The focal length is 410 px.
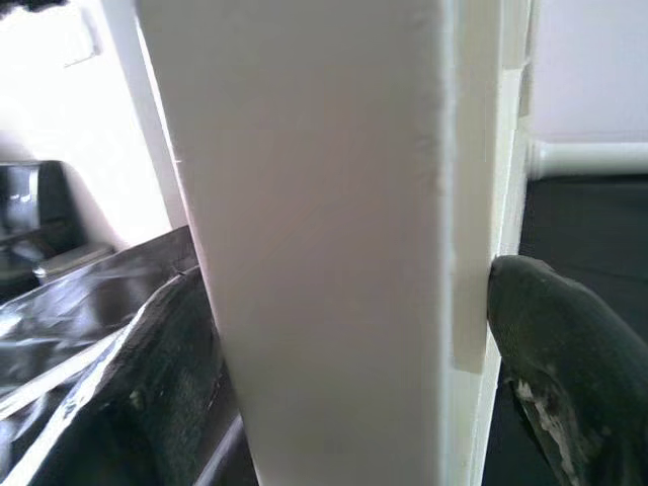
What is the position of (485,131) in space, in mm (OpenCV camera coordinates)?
(27, -18, 69)

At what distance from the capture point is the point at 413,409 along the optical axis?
0.08 m

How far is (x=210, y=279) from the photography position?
7.4cm

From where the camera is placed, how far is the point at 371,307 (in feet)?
0.23

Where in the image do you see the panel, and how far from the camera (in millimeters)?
(334,233), 67 millimeters

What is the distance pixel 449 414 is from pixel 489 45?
0.07 metres

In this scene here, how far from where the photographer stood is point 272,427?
0.09m

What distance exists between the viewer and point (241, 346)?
7.9cm

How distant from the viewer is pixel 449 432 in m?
0.08

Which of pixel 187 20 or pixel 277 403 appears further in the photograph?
pixel 277 403

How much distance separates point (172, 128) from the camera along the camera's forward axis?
65mm

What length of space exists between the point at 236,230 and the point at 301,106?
2.3 cm

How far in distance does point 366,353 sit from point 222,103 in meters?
0.05

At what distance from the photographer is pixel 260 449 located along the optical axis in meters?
0.09

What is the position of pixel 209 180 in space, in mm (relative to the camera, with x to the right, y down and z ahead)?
(-19, -9, 67)

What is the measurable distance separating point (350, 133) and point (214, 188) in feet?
0.08
